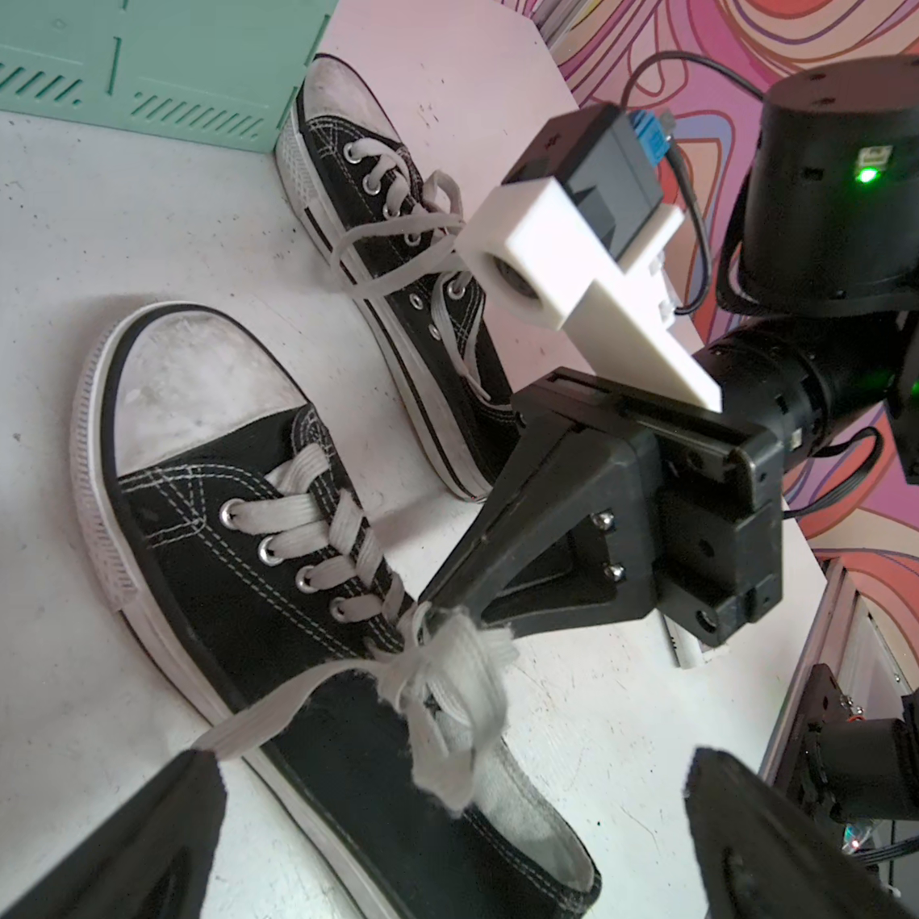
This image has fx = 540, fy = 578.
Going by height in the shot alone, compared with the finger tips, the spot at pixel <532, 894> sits lower.
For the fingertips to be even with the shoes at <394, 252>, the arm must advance 23 centimetres.
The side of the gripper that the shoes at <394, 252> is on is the left.
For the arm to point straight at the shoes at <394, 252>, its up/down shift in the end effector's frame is 6 centimetres up.
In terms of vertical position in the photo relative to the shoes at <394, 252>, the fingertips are further down.
